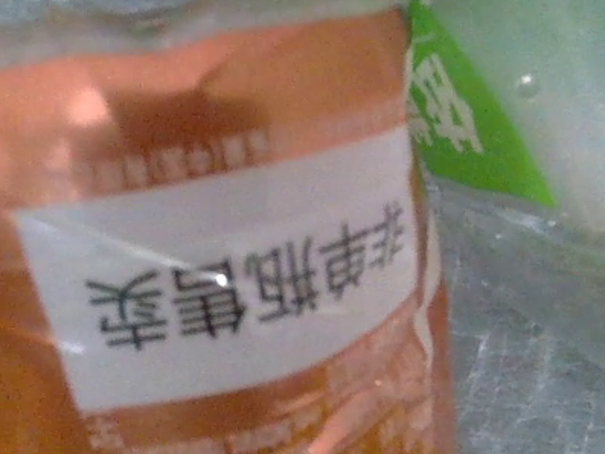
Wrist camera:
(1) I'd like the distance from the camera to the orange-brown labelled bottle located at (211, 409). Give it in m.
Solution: 0.054m.
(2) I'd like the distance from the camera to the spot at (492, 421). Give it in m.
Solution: 0.117m.
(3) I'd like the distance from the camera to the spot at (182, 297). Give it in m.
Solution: 0.051m.
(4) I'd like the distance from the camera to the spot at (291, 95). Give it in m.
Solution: 0.052m.
